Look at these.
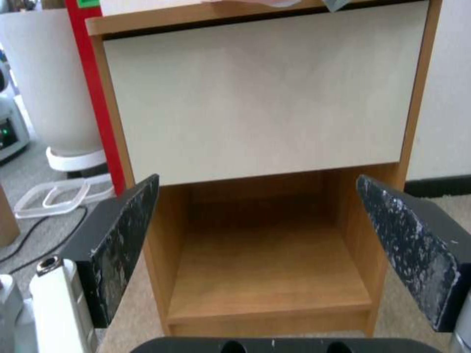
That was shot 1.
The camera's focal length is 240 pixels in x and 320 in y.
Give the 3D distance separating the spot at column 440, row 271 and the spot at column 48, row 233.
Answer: 96.5 cm
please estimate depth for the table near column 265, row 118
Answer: 28.9 cm
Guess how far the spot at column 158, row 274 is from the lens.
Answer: 40.7 cm
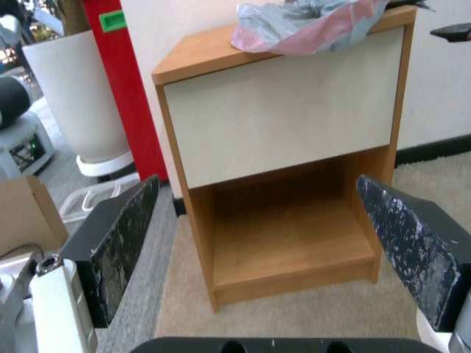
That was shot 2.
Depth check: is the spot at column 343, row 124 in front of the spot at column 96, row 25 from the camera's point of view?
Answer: yes
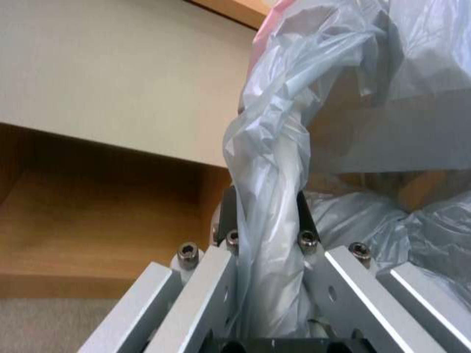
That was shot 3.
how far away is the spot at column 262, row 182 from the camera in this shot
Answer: 10.4 cm
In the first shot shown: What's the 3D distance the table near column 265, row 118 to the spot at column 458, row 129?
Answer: 67.0 cm
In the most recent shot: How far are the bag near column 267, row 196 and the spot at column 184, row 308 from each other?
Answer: 4.9 cm
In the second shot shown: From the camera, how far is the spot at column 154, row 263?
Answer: 72.4 cm
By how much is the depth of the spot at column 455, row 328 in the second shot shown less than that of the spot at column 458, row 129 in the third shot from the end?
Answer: 57.3 cm
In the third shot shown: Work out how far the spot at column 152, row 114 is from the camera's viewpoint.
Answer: 27.7 cm
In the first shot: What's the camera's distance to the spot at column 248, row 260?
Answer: 51.1 cm
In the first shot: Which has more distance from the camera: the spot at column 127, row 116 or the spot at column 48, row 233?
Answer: the spot at column 48, row 233
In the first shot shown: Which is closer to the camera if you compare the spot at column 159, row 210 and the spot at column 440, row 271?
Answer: the spot at column 440, row 271
